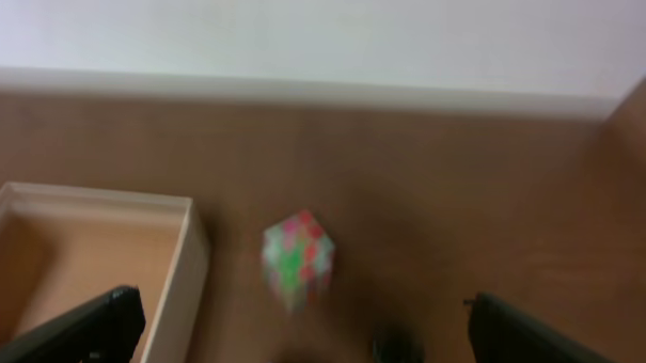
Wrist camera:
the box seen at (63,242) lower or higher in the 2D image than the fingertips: higher
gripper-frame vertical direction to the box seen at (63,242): down
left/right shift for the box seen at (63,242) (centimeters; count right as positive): -28.1
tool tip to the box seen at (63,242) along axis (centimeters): 26.7
